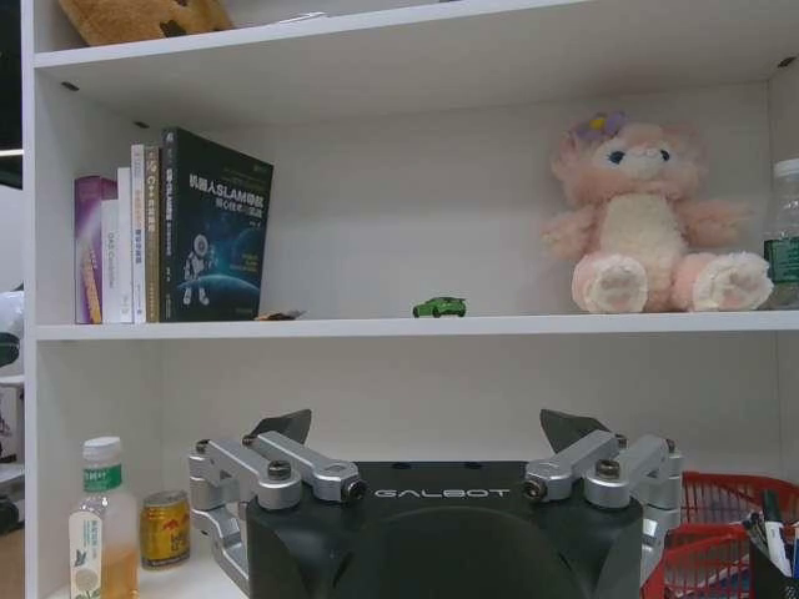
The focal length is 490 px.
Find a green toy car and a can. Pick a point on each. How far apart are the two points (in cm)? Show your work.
Green toy car: pixel (438, 307), depth ≈ 56.9 cm
Can: pixel (165, 528), depth ≈ 67.9 cm
Offset across the image ≈ 48.2 cm
Depth offset = 67.9 - 56.9 = 11.0 cm
Straight-line distance = √(offset across the image² + depth offset²) = √(48.2² + 11.0²) = 49.4 cm
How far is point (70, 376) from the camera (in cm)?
66.1
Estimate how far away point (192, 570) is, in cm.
67.8
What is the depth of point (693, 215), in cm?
60.2
